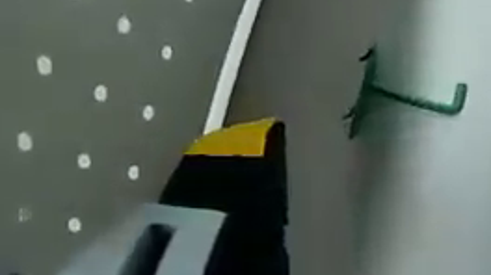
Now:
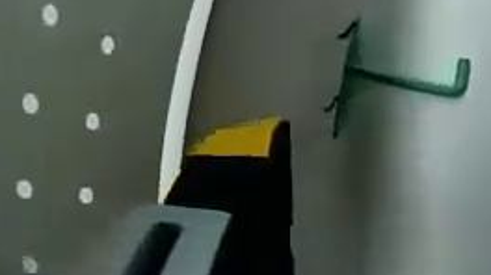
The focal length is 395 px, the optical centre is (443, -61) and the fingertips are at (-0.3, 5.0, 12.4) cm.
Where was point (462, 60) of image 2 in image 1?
[460, 84]
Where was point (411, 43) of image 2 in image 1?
[420, 68]
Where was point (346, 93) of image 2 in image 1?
[363, 109]
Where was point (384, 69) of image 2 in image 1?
[396, 89]
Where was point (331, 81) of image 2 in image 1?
[350, 95]
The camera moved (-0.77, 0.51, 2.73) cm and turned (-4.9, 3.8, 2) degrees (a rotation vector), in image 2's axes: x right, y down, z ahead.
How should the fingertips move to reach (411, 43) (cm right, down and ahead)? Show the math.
In image 1: (420, 68)
Lens distortion: small
With the camera's turn undone = (420, 68) rotated by (4.9, -3.8, -2) degrees = (398, 33)
Disparity in x = 398 − 411 = -13 px
Pixels from centre = 398 − 443 = -45 px
Depth = (focal length × move right − pixels from centre × move ahead) ÷ disparity = (395 × (-0.77) − (-45) × 2.73) ÷ (-13) = (-304.15 − (-122.85)) ÷ (-13) = -181.3 ÷ (-13) = 13.9 cm
Right of the camera = (x − centre x) × depth ÷ focal length = (411 − 443) × 13.9 ÷ 395 = -1.1 cm
Down from the camera = (y − centre y) × depth ÷ focal length = (43 − (-61)) × 13.9 ÷ 395 = 3.7 cm
From the fingertips = (right, down, depth) − fingertips = (-1.1, 3.7, 13.9) − (-0.3, 5.0, 12.4) = (-0.8, -1.3, 1.5) cm
Between the fingers? maybe
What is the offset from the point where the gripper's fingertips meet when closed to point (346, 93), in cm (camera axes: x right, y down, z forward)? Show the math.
In image 1: (363, 109)
Lens distortion: too large to triangulate
Depth by eye ≈ 13.0 cm
Right of the camera ≈ -3.4 cm
Down from the camera ≈ 5.5 cm
From the fingertips = (right, down, depth) − fingertips = (-3.4, 5.5, 13.0) − (-0.3, 5.0, 12.4) = (-3.1, 0.5, 0.6) cm
Between the fingers? maybe
